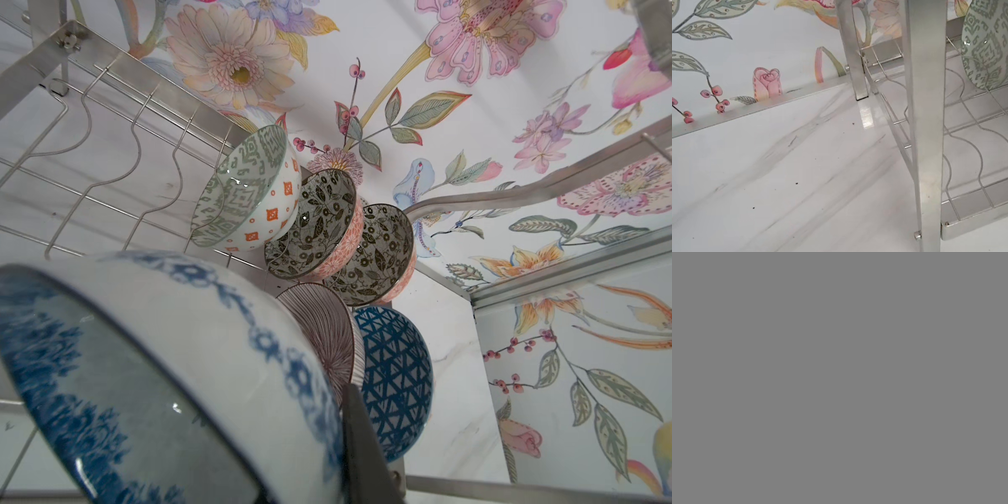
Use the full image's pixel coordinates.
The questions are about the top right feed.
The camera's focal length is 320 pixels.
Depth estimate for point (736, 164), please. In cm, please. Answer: Somewhere near 48.3 cm.
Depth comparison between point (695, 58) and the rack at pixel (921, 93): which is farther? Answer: Point (695, 58) is farther.
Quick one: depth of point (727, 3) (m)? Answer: Roughly 0.495 m from the viewpoint.
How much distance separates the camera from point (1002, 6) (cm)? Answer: I'd estimate 38.6 cm.
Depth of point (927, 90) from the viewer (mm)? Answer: I'd estimate 172 mm.
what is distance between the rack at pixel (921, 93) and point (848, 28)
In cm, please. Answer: roughly 27.6 cm
